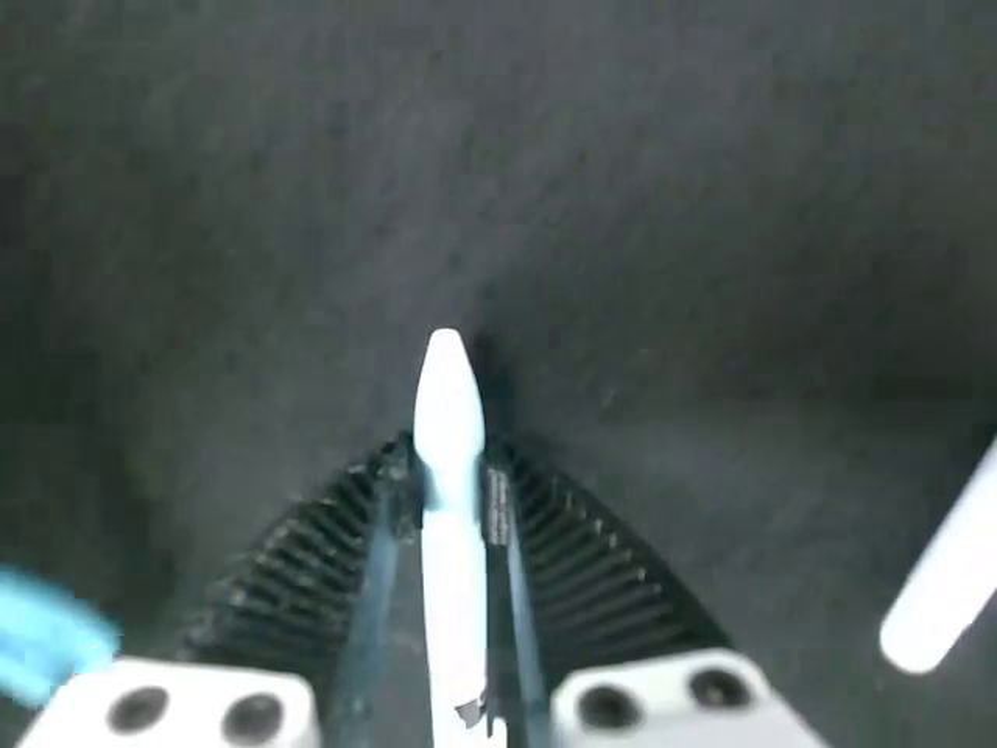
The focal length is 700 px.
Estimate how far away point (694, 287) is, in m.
0.11
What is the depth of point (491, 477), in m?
0.12
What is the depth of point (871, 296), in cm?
11.1
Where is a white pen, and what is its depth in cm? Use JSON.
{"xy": [447, 429], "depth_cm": 11.9}
